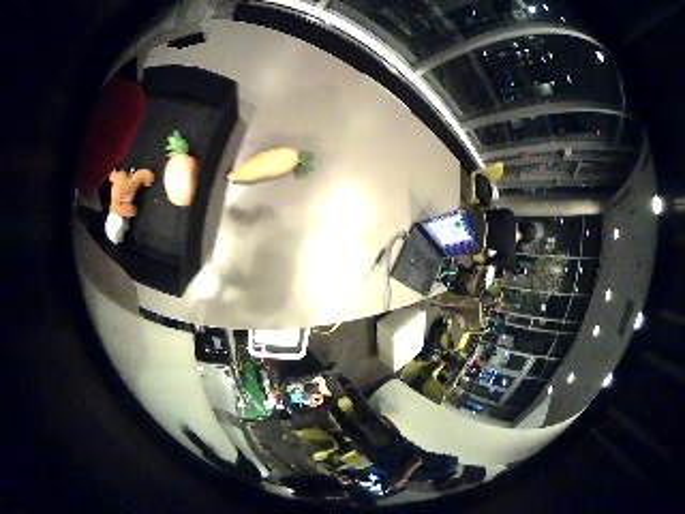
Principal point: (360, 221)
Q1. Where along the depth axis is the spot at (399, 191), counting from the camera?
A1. about 0.647 metres

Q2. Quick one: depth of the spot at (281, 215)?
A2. about 0.383 metres

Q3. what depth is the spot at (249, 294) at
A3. about 0.323 metres

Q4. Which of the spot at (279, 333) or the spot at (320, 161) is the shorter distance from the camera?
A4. the spot at (320, 161)

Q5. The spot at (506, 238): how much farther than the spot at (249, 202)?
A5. about 0.665 metres

